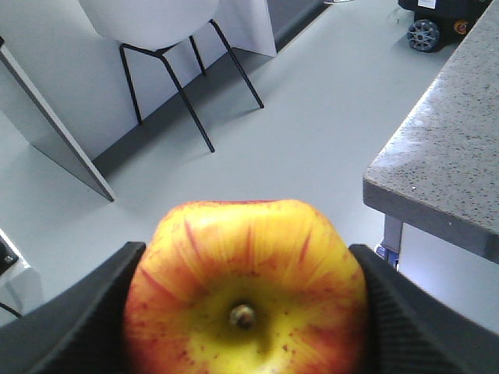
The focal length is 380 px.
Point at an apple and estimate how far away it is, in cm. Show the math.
Location: (246, 287)
Edge pixels: (130, 287), (366, 287)
Size in pixels = 366 - 130 = 236 px
Real size: about 6.1 cm
Depth = focal length * real size / size in pixels = 380 * 6.1 / 236 = 9.8 cm
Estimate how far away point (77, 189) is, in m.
1.792
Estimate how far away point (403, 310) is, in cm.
7.7
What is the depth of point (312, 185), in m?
1.511
